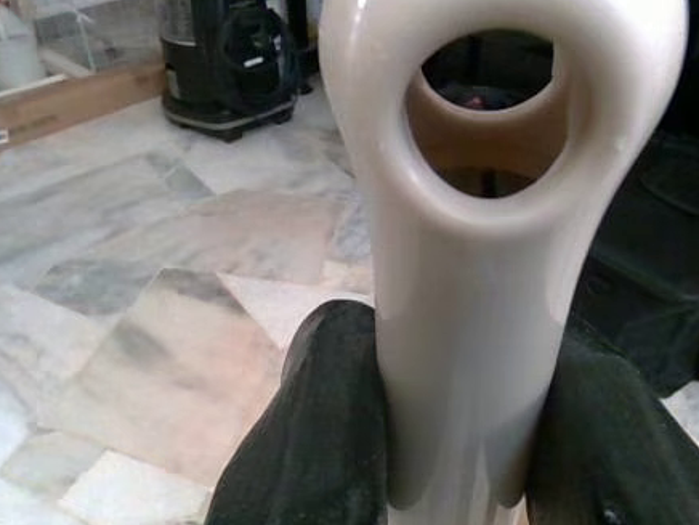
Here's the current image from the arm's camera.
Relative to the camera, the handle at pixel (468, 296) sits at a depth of 0.06 meters.
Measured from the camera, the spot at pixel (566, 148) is 0.06 meters away.
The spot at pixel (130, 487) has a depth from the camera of 0.92 meters.
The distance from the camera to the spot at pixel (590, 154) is 0.06 meters.
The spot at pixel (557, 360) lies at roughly 0.08 meters from the camera.
